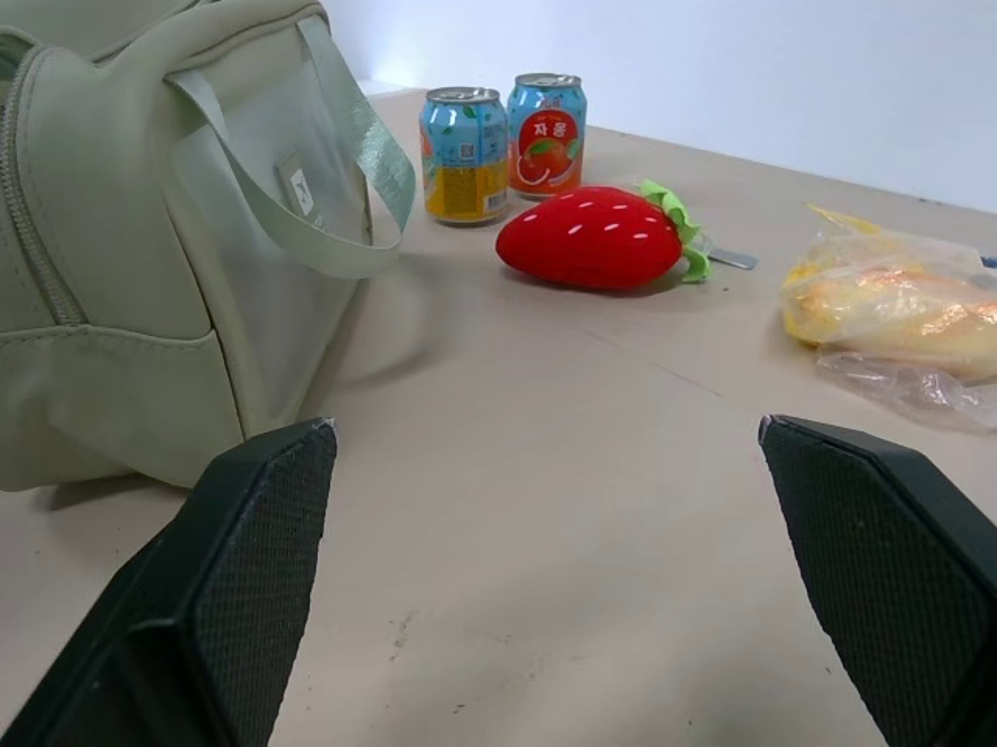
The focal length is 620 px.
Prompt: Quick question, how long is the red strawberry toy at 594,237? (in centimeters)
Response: about 11.6 centimeters

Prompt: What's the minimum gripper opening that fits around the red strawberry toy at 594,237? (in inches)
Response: about 2.3 inches

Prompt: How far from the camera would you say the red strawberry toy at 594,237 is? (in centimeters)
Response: about 33.9 centimeters

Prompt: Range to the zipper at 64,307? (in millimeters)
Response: about 178 millimeters

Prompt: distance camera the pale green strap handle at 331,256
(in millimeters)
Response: about 222 millimeters

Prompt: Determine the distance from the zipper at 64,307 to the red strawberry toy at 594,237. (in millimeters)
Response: about 249 millimeters

